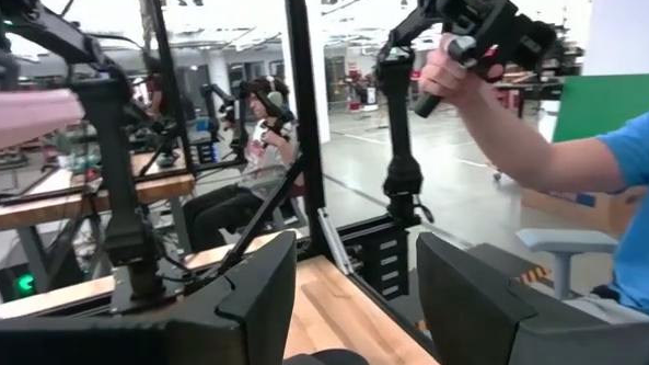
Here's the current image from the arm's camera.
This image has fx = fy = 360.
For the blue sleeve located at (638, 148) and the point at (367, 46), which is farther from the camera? point at (367, 46)
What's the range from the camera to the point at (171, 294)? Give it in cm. 68.1
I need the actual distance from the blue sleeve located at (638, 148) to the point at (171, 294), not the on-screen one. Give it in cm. 90.5
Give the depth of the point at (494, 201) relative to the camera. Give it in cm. 344.1
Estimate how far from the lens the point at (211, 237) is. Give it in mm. 2146
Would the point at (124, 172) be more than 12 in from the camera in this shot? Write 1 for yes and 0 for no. 1
